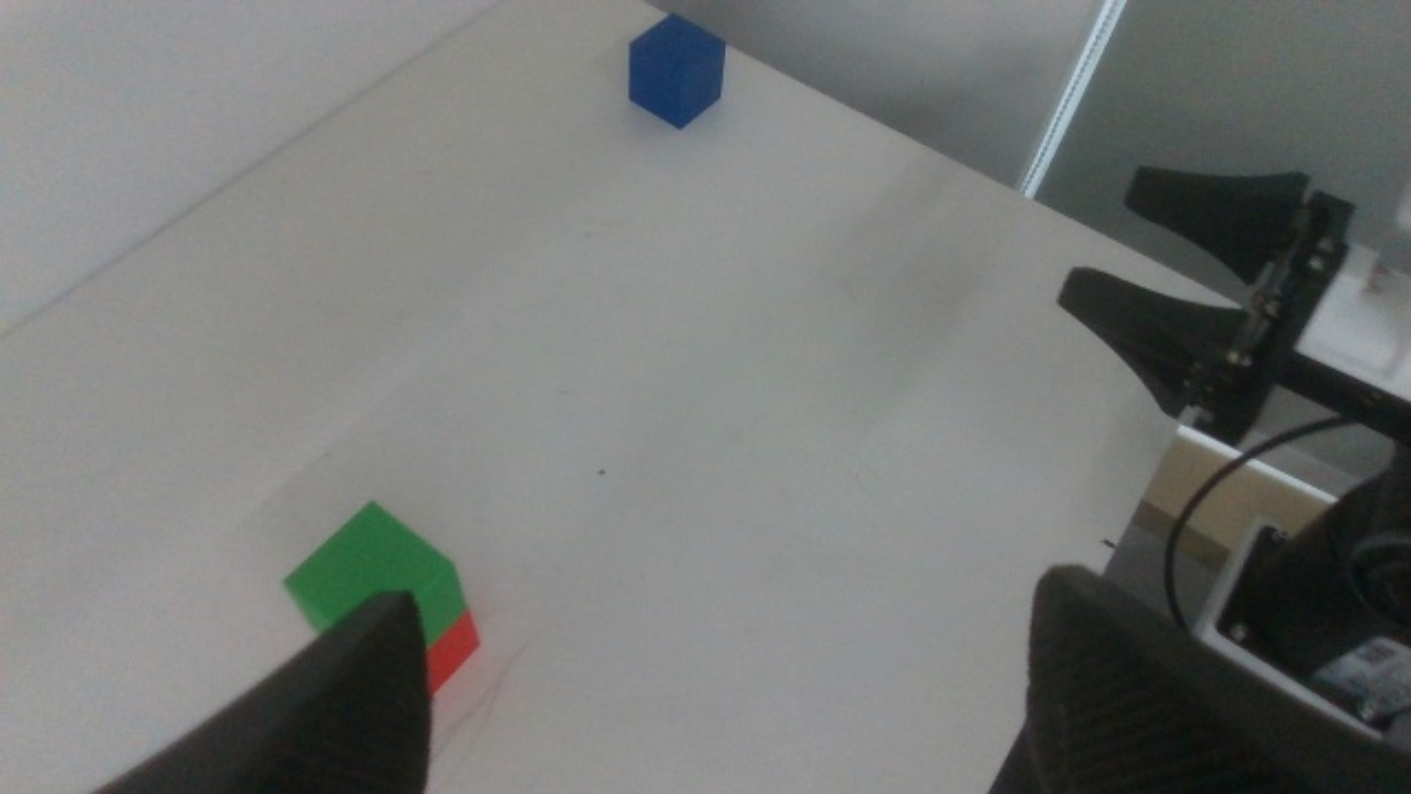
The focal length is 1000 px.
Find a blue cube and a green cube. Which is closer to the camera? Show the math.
Blue cube: at (677, 51), depth ≈ 72.7 cm
Green cube: at (375, 559), depth ≈ 43.4 cm
Compare the depths: 43.4 < 72.7
Answer: green cube
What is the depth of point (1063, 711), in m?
0.109
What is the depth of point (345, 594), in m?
0.423
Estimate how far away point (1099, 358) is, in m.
0.641
